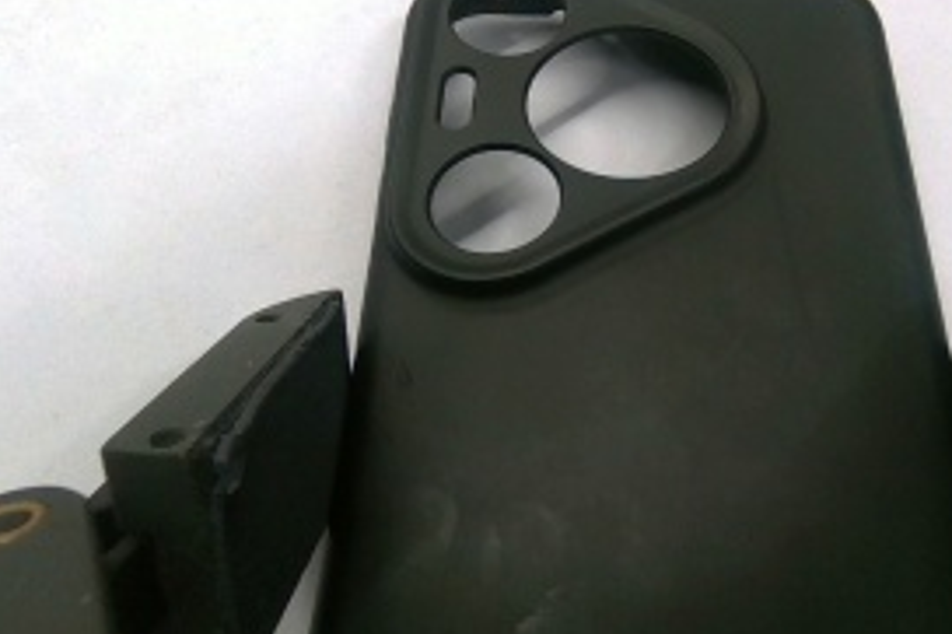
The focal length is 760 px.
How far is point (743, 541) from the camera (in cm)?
7.7
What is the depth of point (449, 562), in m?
0.077
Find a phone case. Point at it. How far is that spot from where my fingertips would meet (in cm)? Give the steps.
Where the fingertips would meet: at (638, 339), depth ≈ 11.2 cm
Phone case: at (659, 544), depth ≈ 7.7 cm
Forward = object depth - fingertip depth = 7.7 - 11.2 = -3.5 cm
Right of the fingertips ≈ -0.1 cm
Down from the fingertips ≈ 2.0 cm
Distance = √(forward² + right² + down²) = √((-3.5)² + (-0.1)² + 2.0²) = 4.0 cm
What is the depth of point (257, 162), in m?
0.123
